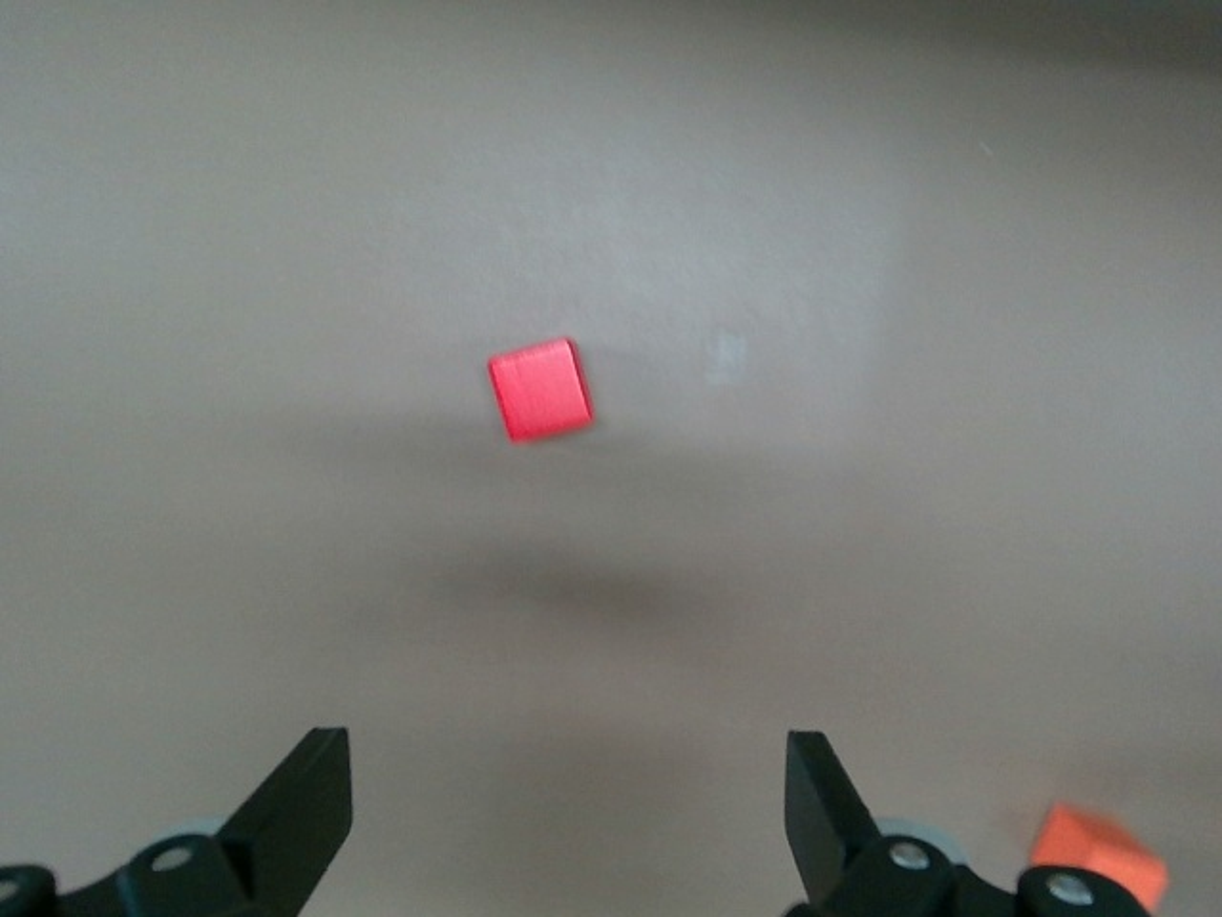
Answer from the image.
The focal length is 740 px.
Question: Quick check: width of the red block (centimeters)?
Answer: 5.2 cm

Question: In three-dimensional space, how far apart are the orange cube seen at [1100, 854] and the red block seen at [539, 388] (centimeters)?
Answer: 46.3 cm

